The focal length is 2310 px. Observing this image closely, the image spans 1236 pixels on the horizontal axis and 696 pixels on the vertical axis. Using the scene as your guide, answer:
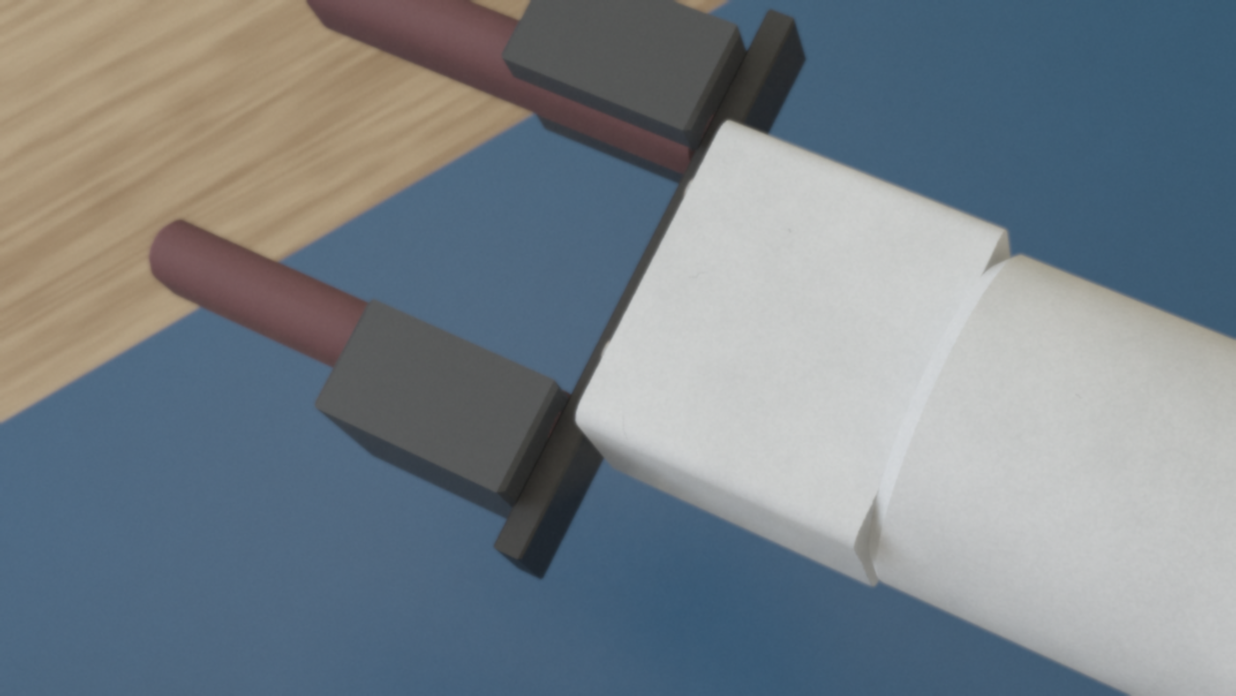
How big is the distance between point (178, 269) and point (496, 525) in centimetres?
15.7

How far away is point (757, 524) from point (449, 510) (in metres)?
0.174

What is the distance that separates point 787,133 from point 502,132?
7.7 centimetres

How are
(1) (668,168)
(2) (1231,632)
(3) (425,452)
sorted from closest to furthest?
1. (2) (1231,632)
2. (3) (425,452)
3. (1) (668,168)

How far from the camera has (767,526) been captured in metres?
0.421

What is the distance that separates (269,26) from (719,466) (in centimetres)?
132.9

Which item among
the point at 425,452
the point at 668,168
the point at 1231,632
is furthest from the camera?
the point at 668,168

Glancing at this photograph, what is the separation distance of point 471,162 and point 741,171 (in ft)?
0.712

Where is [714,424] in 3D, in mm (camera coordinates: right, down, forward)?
(17, 13, 406)

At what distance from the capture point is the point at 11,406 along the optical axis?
1.560 meters

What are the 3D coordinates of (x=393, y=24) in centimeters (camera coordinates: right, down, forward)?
(-4.4, -6.4, 45.4)

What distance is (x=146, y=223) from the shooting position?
1.615 meters

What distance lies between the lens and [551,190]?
621 millimetres

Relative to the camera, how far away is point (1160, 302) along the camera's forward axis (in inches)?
23.61

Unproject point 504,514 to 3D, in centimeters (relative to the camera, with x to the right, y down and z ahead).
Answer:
(-2.2, 3.2, 44.1)

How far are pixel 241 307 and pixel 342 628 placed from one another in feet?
0.493

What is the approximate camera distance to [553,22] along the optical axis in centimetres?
43.8

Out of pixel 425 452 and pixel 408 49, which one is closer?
pixel 425 452

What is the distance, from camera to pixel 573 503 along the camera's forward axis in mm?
432

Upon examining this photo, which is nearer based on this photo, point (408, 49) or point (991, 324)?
point (991, 324)

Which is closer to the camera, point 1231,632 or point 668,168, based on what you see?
point 1231,632

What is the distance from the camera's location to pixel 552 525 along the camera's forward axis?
0.426 metres

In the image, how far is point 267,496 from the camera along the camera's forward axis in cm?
58.7
